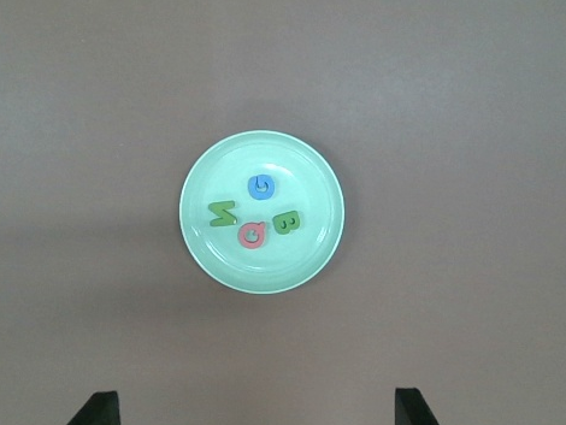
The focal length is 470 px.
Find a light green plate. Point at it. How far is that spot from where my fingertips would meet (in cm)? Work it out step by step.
Where the fingertips would meet: at (257, 397), depth ≈ 16.4 cm
Light green plate: at (263, 202), depth ≈ 58.2 cm
Forward = object depth − fingertip depth = 58.2 − 16.4 = 41.8 cm
Right of the fingertips ≈ -2.0 cm
Down from the fingertips ≈ -9.1 cm
Total distance = √(forward² + right² + down²) = √(41.8² + (-2.0)² + (-9.1)²) = 42.8 cm
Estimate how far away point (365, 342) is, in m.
0.616
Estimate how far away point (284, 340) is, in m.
0.618
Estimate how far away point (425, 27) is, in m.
0.547
